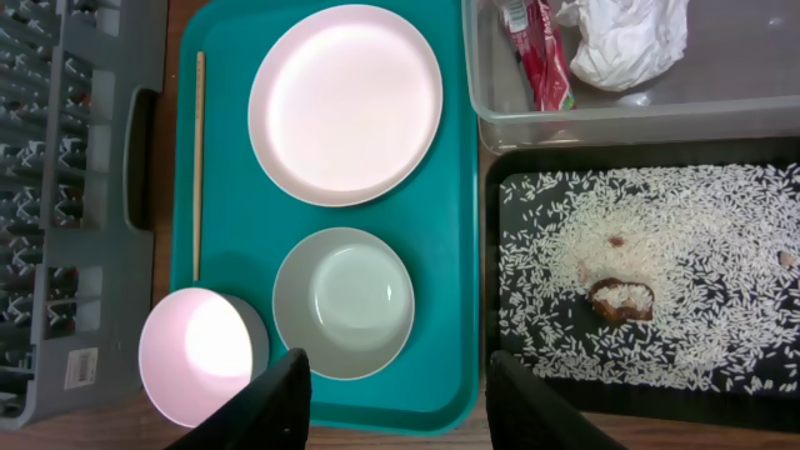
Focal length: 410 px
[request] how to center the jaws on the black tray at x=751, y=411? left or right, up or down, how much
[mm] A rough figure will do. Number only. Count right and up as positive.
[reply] (+249, -166)
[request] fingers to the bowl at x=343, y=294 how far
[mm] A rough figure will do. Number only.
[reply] 279
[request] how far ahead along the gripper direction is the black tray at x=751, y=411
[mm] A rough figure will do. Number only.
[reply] 133
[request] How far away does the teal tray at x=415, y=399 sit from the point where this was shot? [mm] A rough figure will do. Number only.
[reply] 349
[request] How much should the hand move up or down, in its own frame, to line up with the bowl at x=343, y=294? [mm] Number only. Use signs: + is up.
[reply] -140
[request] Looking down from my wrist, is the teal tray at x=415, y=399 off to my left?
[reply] no
